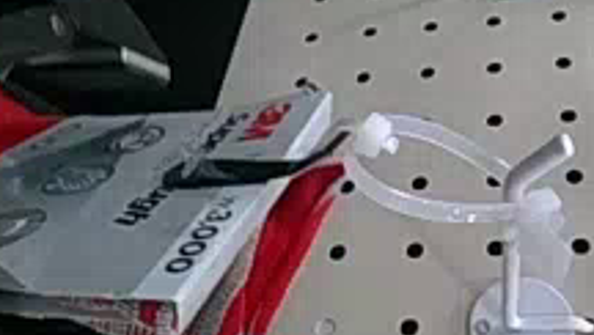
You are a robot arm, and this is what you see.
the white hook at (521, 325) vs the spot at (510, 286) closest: the spot at (510, 286)
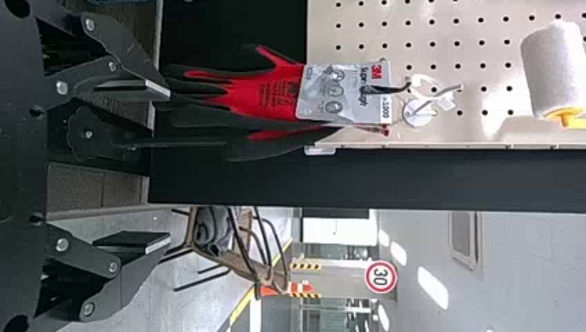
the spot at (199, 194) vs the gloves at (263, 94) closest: the gloves at (263, 94)
